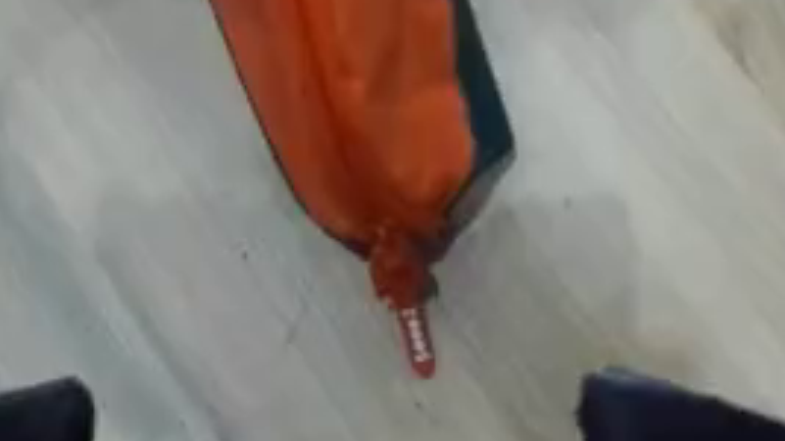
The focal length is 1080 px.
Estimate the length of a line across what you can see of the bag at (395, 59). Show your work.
Physical span ~ 8.0 cm
Endpoints: (254, 110), (478, 30)
Apparent span = sqrt((478 - 254)**2 + (110 - 30)**2) = 238 px
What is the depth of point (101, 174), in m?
0.402
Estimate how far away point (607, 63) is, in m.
0.378
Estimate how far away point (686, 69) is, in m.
0.374
